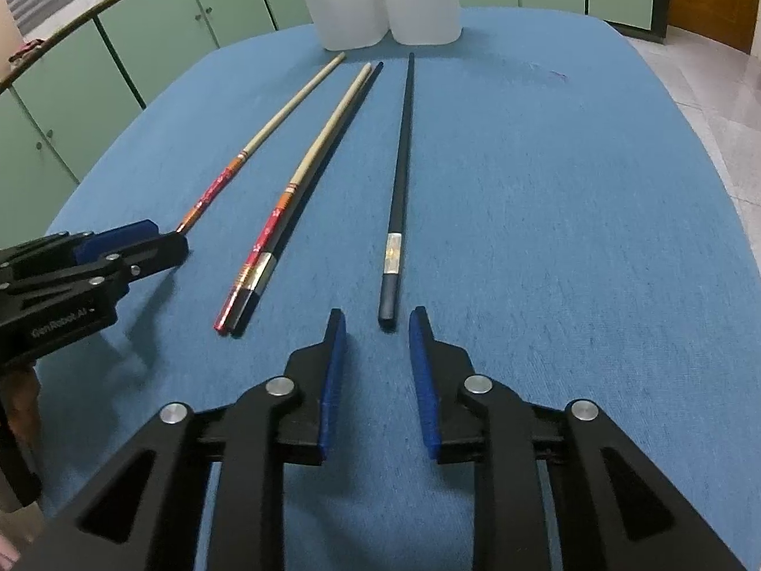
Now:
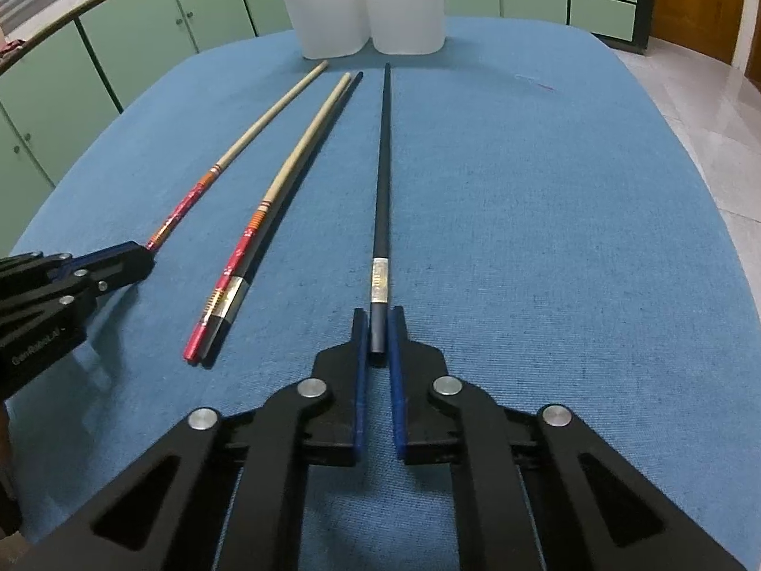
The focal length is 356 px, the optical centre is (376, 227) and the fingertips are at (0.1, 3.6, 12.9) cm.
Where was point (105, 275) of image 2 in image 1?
[138, 259]
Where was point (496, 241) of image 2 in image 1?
[509, 219]
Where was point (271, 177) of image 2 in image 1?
[297, 162]
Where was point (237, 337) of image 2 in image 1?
[265, 308]
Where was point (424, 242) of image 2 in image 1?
[441, 221]
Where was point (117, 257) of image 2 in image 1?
[152, 243]
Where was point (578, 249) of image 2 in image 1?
[589, 231]
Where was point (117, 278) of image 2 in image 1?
[151, 263]
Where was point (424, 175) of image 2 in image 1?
[442, 159]
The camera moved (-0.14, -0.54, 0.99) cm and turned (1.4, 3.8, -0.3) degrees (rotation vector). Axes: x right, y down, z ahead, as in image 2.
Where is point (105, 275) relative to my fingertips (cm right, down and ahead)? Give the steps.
In image 1: (138, 259)
Lens distortion: too large to triangulate
Depth: about 13.4 cm
Right of the camera: about -13.2 cm
Down from the camera: about 2.3 cm
Offset = (right, down, depth) - fingertips = (-13.2, 2.3, 13.4) - (0.1, 3.6, 12.9) = (-13.3, -1.3, 0.5) cm
Would the fingertips close on that exact spot? no
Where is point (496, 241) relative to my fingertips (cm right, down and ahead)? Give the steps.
In image 1: (509, 219)
Lens distortion: too large to triangulate
Depth: about 14.3 cm
Right of the camera: about 5.0 cm
Down from the camera: about 0.6 cm
Offset = (right, down, depth) - fingertips = (5.0, 0.6, 14.3) - (0.1, 3.6, 12.9) = (4.9, -3.0, 1.4) cm
Would the fingertips close on that exact spot? no
